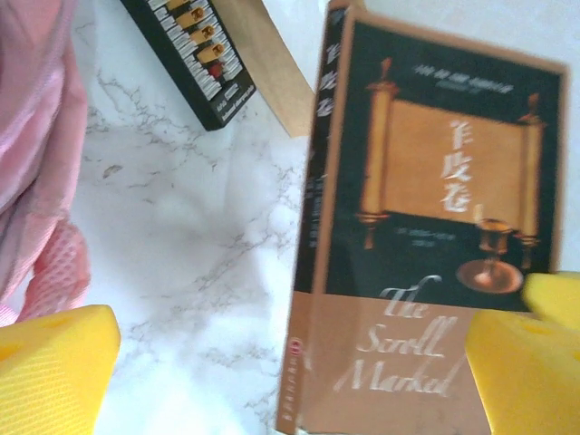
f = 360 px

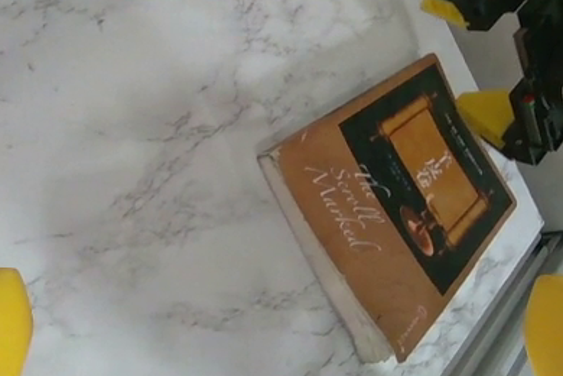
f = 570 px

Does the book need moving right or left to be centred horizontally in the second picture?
left
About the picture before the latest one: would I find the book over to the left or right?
right
